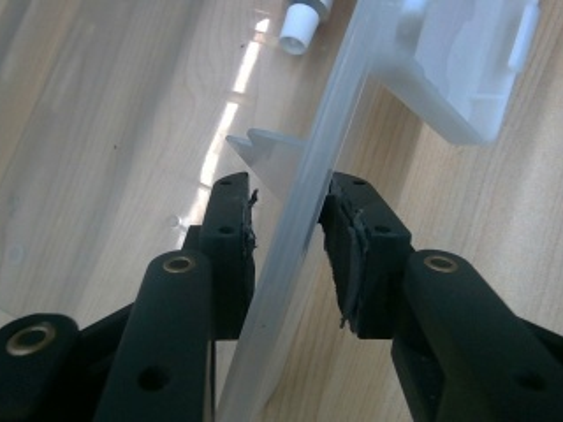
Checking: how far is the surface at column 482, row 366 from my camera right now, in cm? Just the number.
5.2
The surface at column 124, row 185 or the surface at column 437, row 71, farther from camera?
surface at column 124, row 185
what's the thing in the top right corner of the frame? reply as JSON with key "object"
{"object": "translucent white plastic container"}
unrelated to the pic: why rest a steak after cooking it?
So it keeps more of its juices when cut.
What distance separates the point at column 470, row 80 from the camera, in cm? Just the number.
10.7
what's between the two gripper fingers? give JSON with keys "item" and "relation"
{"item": "edge of a translucent plastic piece", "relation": "between the gripper fingers"}
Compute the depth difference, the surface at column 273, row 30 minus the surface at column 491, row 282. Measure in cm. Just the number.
3.7
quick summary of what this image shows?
A black two-fingered gripper is closed around the edge of a clear plastic piece above a light wood-grain surface, with some white plastic items nearby.
